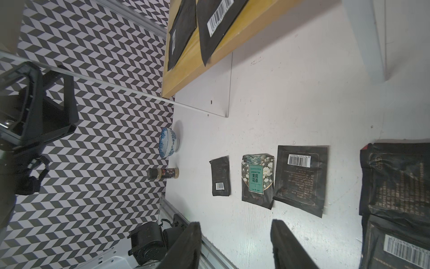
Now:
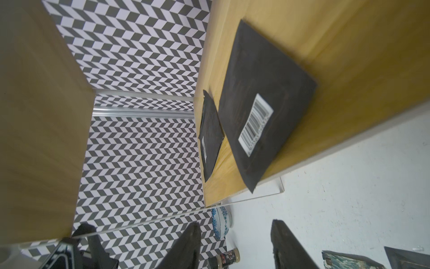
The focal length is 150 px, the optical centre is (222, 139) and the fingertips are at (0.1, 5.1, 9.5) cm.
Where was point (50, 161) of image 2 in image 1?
out of view
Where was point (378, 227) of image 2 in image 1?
[279, 134]
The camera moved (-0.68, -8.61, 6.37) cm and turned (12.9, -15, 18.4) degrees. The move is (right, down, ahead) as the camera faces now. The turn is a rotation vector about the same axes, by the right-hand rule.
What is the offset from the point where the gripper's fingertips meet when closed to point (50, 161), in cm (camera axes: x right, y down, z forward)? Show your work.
Same point in image 1: out of view, so can't triangulate
Depth ≈ 15.4 cm
Right of the camera ≈ -17.8 cm
Down from the camera ≈ 2.1 cm
Offset = (right, down, depth) − fingertips = (-17.8, 2.1, 15.4) − (0.1, 5.1, 9.5) = (-17.9, -3.0, 5.9) cm
Between the fingers? no
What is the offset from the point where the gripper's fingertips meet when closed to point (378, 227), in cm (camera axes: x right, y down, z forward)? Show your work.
Same point in image 1: (279, 134)
Lens distortion: small, but non-square pixels can throw off triangulation
Depth ≈ 16.8 cm
Right of the camera ≈ 17.5 cm
Down from the camera ≈ 9.2 cm
Offset = (right, down, depth) − fingertips = (17.5, 9.2, 16.8) − (0.1, 5.1, 9.5) = (17.4, 4.1, 7.3) cm
Between the fingers? no
